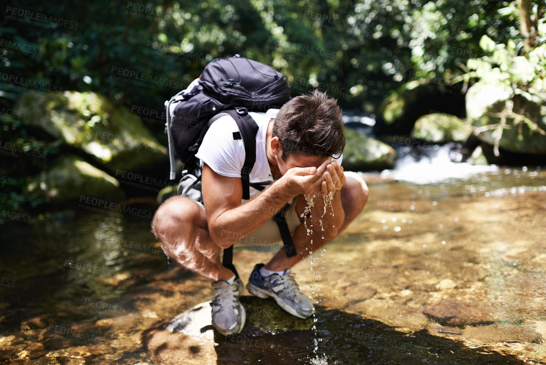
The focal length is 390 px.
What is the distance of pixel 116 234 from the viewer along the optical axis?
412 centimetres

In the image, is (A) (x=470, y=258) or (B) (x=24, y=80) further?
(B) (x=24, y=80)

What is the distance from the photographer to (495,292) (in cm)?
228

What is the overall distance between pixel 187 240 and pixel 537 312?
6.03 ft

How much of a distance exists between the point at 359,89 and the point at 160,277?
12951mm

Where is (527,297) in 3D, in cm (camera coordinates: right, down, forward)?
(141, 64, 217)

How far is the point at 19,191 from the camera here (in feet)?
17.1

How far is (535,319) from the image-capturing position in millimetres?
1950

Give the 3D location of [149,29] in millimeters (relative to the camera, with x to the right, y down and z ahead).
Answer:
(-2974, -3663, 9398)

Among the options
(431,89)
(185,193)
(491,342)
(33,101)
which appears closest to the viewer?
(491,342)

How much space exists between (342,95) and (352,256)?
1329 cm

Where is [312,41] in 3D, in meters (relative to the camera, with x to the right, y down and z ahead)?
(1.17, -4.18, 11.68)

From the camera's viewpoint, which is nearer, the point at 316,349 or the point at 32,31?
the point at 316,349

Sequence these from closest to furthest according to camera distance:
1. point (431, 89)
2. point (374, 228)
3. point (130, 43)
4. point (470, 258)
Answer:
point (470, 258) → point (374, 228) → point (130, 43) → point (431, 89)

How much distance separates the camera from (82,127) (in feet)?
18.7

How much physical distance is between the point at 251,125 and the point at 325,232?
2.52ft

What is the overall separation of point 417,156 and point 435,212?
4455 mm

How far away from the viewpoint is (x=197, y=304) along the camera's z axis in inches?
97.1

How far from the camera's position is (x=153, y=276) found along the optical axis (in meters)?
2.99

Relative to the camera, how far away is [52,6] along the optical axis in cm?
663

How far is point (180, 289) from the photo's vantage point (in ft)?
8.98

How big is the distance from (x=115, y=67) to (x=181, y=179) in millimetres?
5635

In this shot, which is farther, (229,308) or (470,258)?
(470,258)
